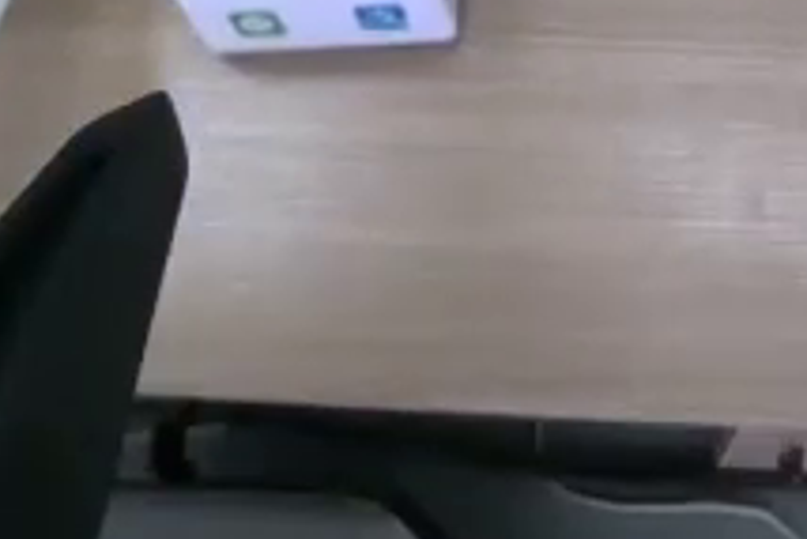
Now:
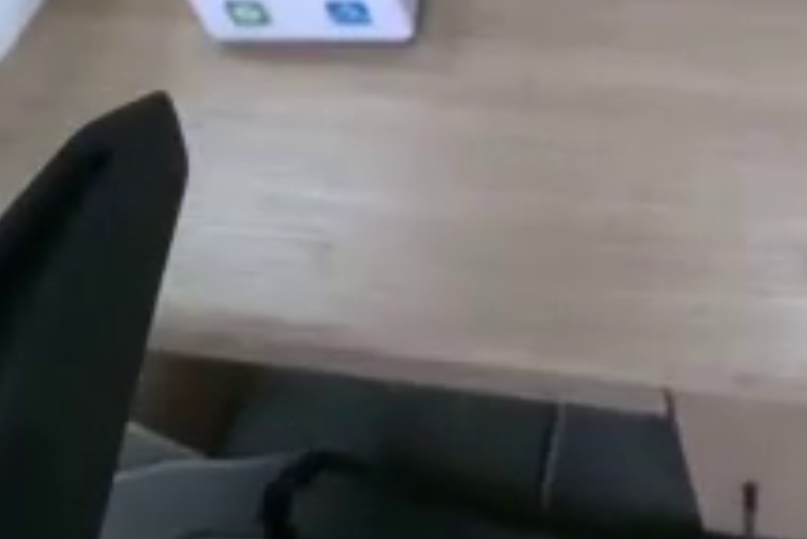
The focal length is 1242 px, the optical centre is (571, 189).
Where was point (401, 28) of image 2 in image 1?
[443, 29]
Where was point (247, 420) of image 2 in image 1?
hidden
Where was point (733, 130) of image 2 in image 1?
out of view
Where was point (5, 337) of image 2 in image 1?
on the gripper
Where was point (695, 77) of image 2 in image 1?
[791, 69]
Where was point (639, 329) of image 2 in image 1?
[760, 376]
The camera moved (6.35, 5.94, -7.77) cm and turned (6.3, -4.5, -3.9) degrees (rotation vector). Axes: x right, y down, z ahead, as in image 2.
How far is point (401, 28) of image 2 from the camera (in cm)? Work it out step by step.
In image 1: (443, 29)
Lens distortion: small
Corrected for the turn = (443, 29) rotated by (-6.3, 4.5, 3.9) degrees = (548, 162)
Disparity in x = 548 - 401 = 147 px
Pixels from centre = 548 - 571 = -23 px
Depth = (focal length * move right - pixels from centre * move ahead) / disparity = (1242 * 6.35 - (-23) * (-7.77)) / 147 = (7886.7 - 178.71) / 147 = 7707.99 / 147 = 52.4 cm
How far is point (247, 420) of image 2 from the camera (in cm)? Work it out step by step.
In image 1: hidden, so can't triangulate
Depth ≈ 122.9 cm
